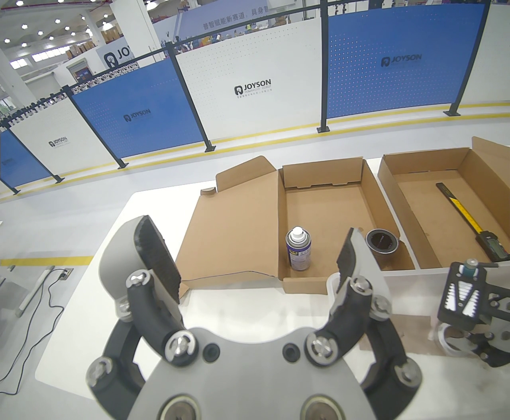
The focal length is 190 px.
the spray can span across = 4.1 cm
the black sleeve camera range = 33.0 cm
